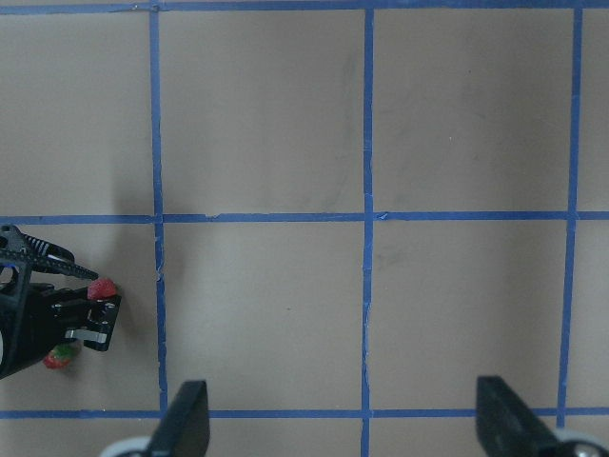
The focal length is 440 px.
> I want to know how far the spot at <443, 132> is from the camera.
about 50.2 centimetres
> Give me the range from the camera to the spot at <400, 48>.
about 49.3 centimetres
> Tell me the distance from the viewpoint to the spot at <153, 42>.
about 49.1 centimetres
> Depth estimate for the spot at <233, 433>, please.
about 53.5 centimetres
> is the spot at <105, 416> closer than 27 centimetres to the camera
no
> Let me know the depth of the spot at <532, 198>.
about 50.9 centimetres
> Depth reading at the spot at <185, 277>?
about 51.6 centimetres
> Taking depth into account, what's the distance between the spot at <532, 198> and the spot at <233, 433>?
about 45.0 centimetres
